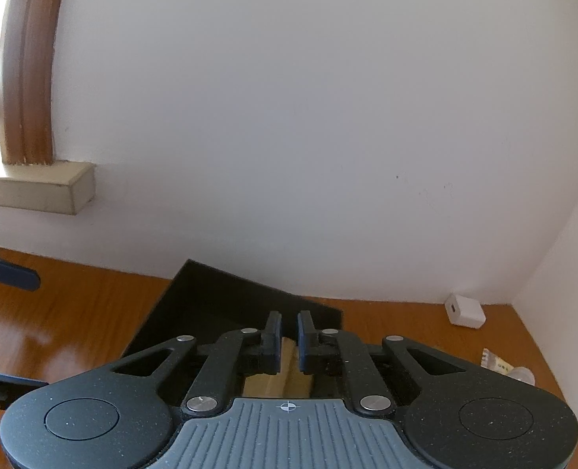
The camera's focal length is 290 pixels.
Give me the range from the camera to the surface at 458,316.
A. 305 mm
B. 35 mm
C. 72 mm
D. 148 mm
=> A
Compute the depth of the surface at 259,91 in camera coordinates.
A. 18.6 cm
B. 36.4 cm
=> A
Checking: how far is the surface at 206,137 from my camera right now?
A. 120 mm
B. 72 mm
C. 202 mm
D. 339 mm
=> C
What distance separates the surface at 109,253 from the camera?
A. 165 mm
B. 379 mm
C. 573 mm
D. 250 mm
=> D
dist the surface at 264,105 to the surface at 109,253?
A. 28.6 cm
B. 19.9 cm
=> B
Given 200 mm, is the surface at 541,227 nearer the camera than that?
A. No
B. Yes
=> A
